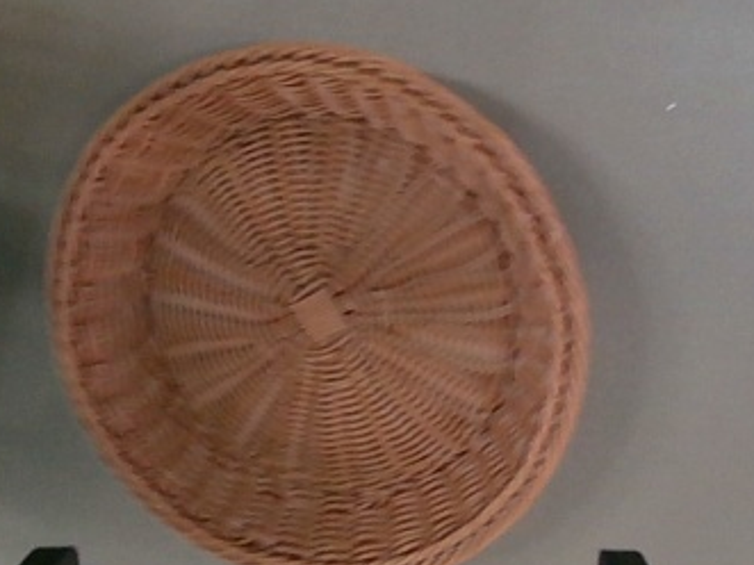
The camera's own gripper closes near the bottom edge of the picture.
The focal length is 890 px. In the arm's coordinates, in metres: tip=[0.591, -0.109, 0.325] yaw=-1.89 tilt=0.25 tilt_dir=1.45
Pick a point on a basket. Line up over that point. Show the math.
Basket: at (322, 304)
Spot straight below the gripper: (522, 265)
Error right in the image ~ -0.113 m
Error up in the image ~ -0.031 m
Image right, in the arm's axes = (cos(yaw), sin(yaw)) = (cos(-1.89), sin(-1.89)) = (-0.314, -0.949)
Image up, in the arm's axes = (-sin(yaw), cos(yaw)) = (0.949, -0.314)
Move = error right * image right + error up * image up = -0.113 * (-0.314, -0.949) + (-0.031) * (0.949, -0.314) = (0.006, 0.117) m
New position = tip + move = (0.591, -0.109) + (0.006, 0.117) = (0.597, 0.008) m
Length of the move = sqrt(0.006**2 + 0.117**2) = 0.117 m
Lined up to begin with (within 0.02 m)? 0.117 >= 0.02, so no
